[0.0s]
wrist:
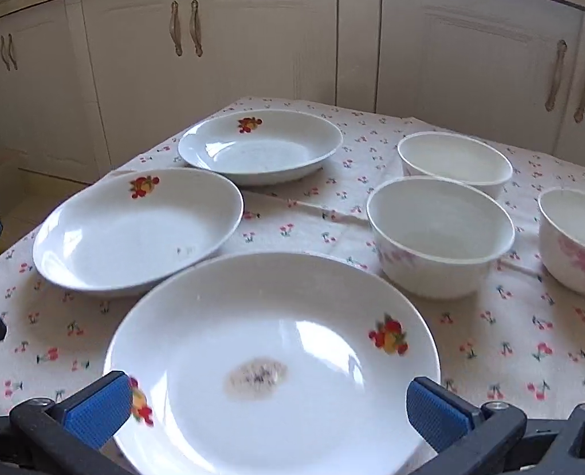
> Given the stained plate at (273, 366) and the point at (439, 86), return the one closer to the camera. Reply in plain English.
In the comparison between the stained plate at (273, 366) and the point at (439, 86), the closer to the camera is the stained plate at (273, 366).
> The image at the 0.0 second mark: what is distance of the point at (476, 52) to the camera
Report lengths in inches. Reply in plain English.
Looking through the camera, the point at (476, 52) is about 27.1 inches away.
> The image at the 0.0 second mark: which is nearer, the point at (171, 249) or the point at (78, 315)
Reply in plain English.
Of the two, the point at (171, 249) and the point at (78, 315), the one nearest the camera is the point at (78, 315).
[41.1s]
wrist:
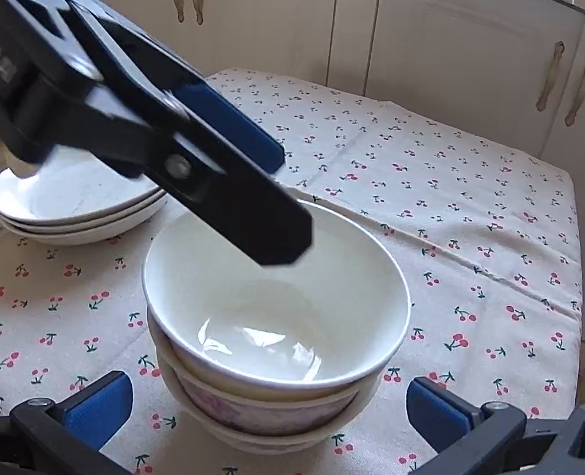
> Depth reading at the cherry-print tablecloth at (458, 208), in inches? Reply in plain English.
The camera is separated from the cherry-print tablecloth at (458, 208) by 15.6 inches.
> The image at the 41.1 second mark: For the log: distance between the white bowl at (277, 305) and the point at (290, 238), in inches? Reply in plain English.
Straight-line distance, the white bowl at (277, 305) to the point at (290, 238): 3.8 inches.
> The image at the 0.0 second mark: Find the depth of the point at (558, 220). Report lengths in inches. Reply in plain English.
The estimated depth of the point at (558, 220) from the camera is 13.1 inches.
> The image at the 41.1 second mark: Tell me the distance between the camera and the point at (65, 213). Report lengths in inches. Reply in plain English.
Along the camera's viewing axis, the point at (65, 213) is 13.3 inches out.
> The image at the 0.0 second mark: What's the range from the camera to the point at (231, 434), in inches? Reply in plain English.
The photo places the point at (231, 434) at a depth of 8.1 inches.
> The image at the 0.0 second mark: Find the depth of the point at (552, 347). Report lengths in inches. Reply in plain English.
Relative to the camera, the point at (552, 347) sits at a depth of 9.9 inches.
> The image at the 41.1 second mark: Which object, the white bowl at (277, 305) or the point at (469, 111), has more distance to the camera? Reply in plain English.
Of the white bowl at (277, 305) and the point at (469, 111), the one farther from the camera is the point at (469, 111).
